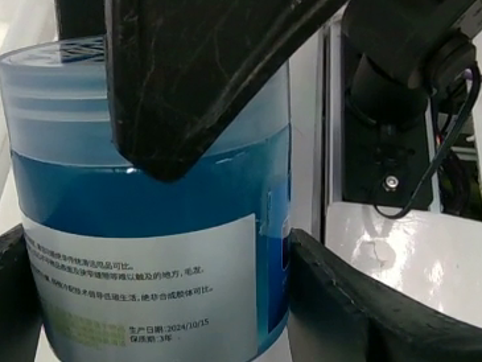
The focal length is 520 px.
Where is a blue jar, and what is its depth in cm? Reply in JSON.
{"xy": [163, 276], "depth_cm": 10.9}
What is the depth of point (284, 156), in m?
0.120
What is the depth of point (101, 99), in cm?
10.0
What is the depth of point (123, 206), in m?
0.105
